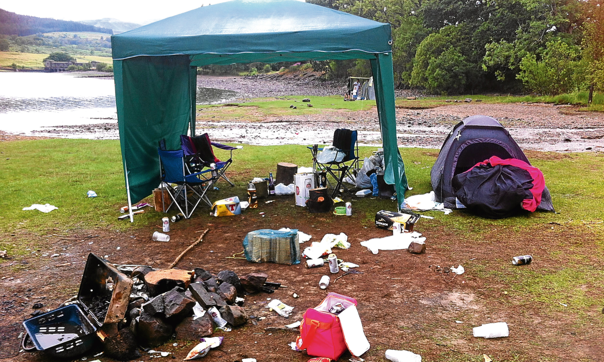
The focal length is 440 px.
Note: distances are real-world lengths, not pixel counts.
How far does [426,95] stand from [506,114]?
13.6 m

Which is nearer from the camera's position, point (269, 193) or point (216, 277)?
point (216, 277)

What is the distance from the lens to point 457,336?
127 inches

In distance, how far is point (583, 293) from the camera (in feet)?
12.5

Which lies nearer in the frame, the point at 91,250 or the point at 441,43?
the point at 91,250

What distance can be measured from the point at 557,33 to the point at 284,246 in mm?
27624

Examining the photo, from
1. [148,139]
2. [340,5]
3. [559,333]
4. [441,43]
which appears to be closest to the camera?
[559,333]

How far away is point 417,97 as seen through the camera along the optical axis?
29.6 metres

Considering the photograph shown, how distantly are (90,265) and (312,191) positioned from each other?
3430 millimetres

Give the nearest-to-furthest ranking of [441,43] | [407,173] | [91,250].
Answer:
[91,250], [407,173], [441,43]

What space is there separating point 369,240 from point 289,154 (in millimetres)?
5540

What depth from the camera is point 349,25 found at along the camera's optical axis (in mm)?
5711

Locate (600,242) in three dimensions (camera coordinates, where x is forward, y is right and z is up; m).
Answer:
(4.94, 3.38, -0.70)

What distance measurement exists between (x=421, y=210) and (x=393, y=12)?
32872mm

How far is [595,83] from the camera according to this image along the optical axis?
64.3 feet

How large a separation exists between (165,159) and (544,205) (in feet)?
17.4

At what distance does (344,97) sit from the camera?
27938 mm

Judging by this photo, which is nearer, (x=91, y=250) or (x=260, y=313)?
(x=260, y=313)

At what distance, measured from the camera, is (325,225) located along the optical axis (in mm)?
5848

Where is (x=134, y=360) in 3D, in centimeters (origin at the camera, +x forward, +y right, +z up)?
(304, -117, -125)

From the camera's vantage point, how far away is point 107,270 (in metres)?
3.52

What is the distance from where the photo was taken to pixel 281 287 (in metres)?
4.11

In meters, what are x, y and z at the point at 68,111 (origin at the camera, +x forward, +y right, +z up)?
(24.94, -13.33, 3.98)
